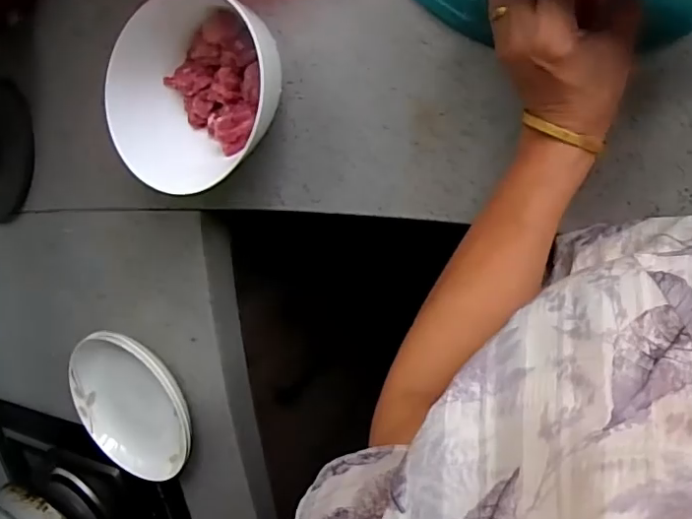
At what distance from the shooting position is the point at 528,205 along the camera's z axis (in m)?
0.35

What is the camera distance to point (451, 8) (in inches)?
15.75

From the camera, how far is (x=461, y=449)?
0.671 feet

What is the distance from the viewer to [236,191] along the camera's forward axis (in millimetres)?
525

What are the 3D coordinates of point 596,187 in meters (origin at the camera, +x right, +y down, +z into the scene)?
(0.173, -0.055, 0.406)

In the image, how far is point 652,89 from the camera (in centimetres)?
36.6

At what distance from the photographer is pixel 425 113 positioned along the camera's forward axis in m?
0.44

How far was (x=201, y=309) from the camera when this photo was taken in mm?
585

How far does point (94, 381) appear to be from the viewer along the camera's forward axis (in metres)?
0.67

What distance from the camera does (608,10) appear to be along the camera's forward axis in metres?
0.33

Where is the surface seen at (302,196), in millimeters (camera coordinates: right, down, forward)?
(-38, -52, 501)
